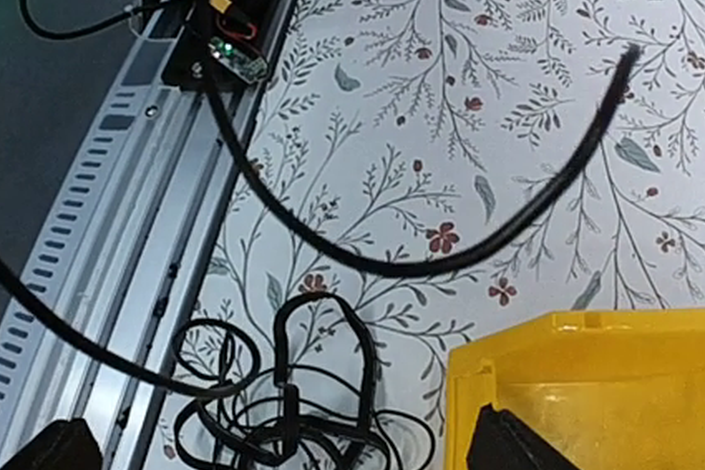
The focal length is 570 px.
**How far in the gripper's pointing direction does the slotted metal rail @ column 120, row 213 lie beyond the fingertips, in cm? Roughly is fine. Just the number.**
26

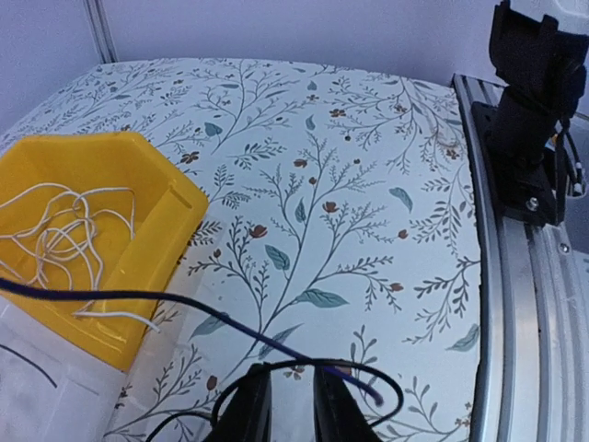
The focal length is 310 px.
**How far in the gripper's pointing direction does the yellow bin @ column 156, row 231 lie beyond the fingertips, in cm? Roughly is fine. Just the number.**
8

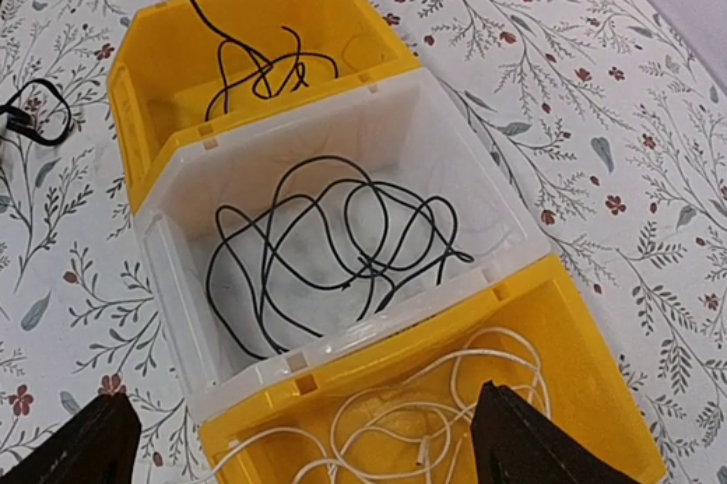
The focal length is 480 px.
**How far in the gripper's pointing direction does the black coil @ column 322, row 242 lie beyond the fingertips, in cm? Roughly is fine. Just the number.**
18

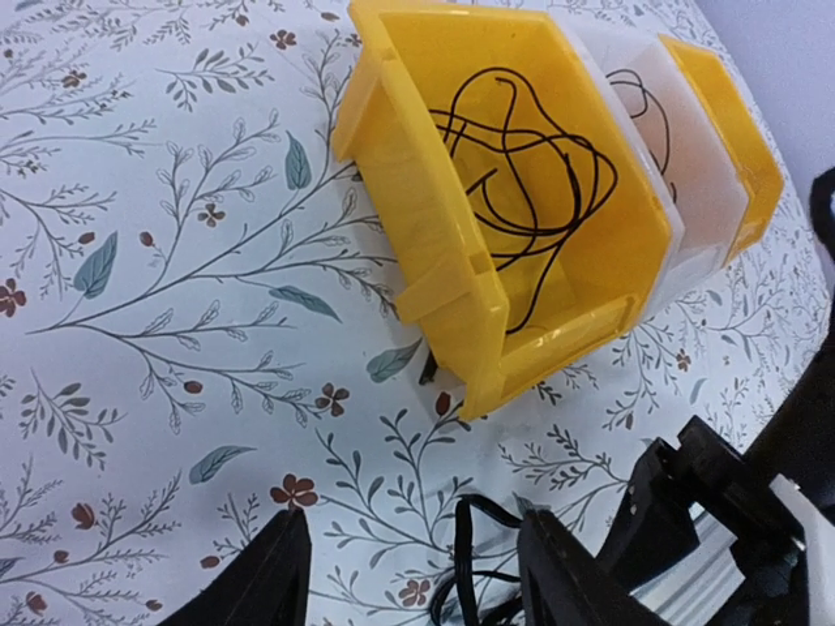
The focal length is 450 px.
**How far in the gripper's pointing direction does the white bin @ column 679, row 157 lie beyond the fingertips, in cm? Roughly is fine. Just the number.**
22

